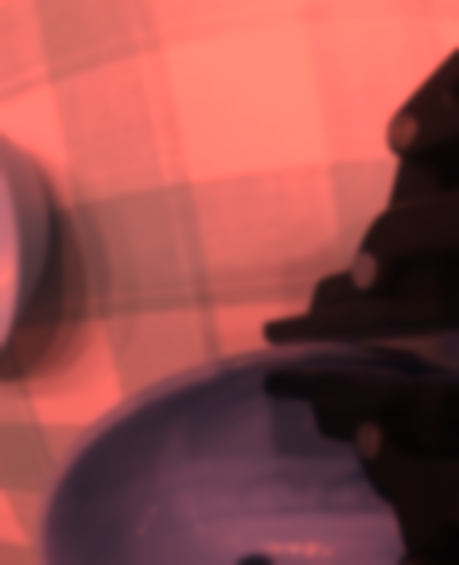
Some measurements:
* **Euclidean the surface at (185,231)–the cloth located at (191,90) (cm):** 8.0
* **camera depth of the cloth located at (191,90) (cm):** 22.9
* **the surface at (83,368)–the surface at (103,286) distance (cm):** 6.2
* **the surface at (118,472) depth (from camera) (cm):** 15.4
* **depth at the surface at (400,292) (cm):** 8.0
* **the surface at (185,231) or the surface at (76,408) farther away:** surface at (76,408)
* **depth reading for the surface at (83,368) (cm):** 28.8
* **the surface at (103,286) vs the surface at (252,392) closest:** surface at (252,392)
